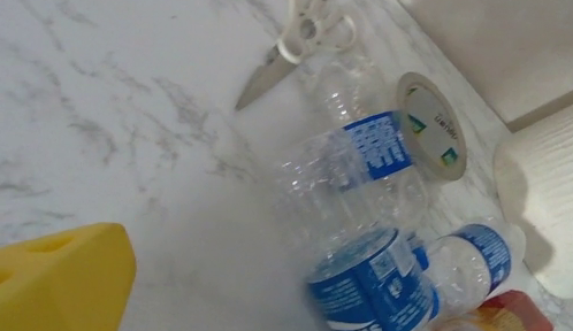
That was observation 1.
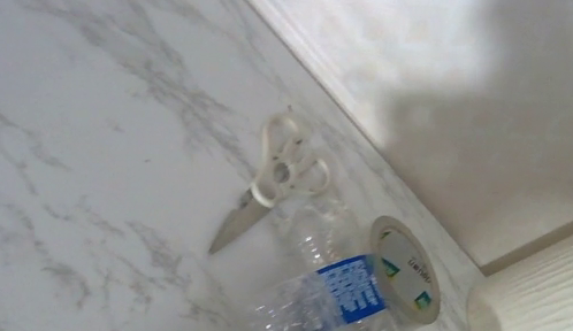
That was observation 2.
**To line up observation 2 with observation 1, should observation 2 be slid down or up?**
up

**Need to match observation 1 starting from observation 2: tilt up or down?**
down

